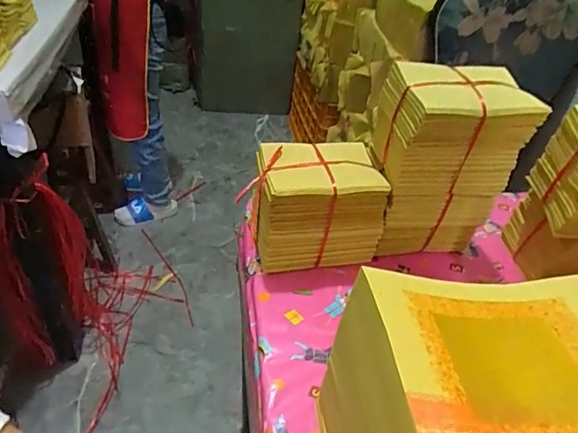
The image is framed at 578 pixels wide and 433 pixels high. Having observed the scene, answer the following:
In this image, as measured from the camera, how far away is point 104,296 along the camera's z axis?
1.462 m

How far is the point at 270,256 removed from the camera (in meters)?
0.620

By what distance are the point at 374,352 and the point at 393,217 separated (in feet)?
1.044

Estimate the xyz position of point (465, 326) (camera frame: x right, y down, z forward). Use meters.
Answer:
(0.140, 0.087, 0.364)

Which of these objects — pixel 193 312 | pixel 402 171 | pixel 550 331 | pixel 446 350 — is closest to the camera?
pixel 446 350

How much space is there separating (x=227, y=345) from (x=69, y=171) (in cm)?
76.9

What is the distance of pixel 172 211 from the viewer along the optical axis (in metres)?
1.834

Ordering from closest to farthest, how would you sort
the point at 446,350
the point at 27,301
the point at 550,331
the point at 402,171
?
the point at 446,350, the point at 550,331, the point at 402,171, the point at 27,301

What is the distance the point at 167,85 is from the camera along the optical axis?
2.463 m

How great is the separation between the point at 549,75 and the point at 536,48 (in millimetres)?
109

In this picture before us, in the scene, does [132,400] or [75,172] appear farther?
[75,172]

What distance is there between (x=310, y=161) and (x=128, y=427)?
0.962 meters

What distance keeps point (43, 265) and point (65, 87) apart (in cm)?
51.5

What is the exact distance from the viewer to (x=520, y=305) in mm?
393

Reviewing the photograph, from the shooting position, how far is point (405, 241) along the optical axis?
0.663m

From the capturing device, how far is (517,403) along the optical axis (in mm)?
318

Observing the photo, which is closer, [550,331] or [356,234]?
[550,331]

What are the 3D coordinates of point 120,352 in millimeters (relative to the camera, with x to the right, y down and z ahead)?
(-496, 401, 1359)

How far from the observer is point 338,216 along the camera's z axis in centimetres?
61.0

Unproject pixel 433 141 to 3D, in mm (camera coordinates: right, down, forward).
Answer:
(173, -89, 551)

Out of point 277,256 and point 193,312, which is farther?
point 193,312

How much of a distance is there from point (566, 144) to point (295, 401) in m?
0.456

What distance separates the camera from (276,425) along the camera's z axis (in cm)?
47.6
